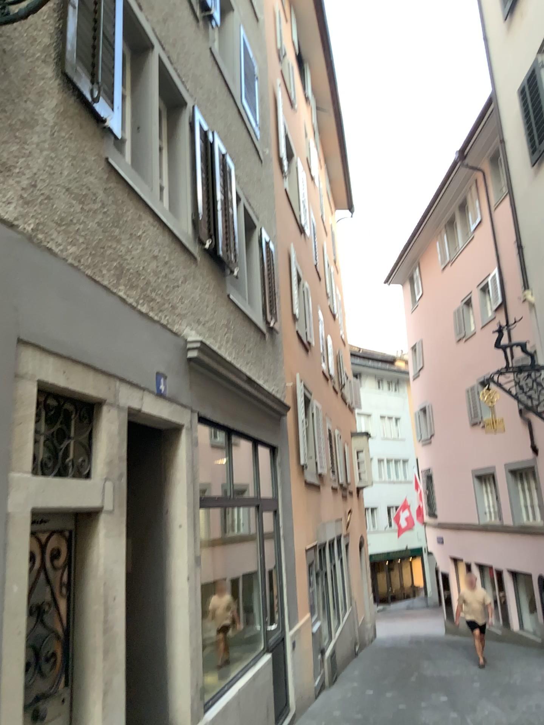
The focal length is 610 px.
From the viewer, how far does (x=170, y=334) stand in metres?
4.37

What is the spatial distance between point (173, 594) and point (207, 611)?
0.38m

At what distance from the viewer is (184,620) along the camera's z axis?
433 centimetres

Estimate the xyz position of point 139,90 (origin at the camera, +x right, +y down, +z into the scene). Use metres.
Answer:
(-1.02, -2.04, 4.58)

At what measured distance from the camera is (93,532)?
3232 millimetres

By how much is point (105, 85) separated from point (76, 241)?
105 cm

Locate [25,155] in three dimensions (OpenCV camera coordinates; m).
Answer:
(-1.17, -0.97, 2.86)

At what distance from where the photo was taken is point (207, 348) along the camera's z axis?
16.1ft

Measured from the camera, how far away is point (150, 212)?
14.2 ft

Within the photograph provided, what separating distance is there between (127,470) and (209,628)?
136 cm

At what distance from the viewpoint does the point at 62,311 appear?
308 centimetres

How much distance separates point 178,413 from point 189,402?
276mm

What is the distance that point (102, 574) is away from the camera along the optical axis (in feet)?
10.5

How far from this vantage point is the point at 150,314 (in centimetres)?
410

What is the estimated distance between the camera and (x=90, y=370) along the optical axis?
10.8 ft

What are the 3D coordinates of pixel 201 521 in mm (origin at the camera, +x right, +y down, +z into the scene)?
(-549, 1227, 4621)

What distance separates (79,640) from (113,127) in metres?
2.91
